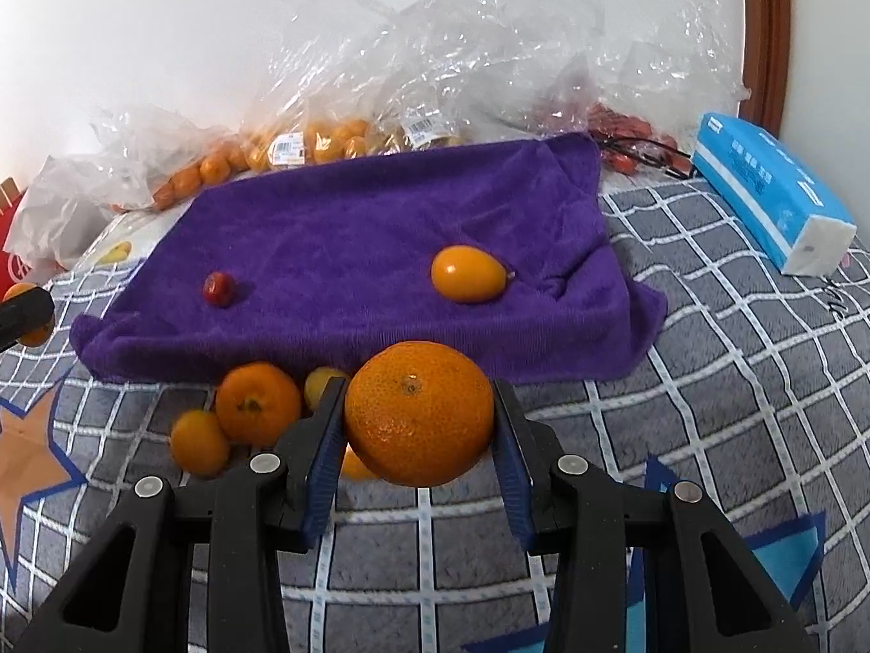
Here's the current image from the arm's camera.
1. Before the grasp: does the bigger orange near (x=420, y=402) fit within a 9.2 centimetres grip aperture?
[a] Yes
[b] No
[a]
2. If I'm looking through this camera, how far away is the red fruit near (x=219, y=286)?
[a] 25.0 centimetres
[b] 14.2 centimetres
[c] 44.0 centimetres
[a]
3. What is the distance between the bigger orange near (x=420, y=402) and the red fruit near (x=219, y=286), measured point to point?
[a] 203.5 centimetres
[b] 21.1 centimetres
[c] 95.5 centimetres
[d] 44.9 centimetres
[b]
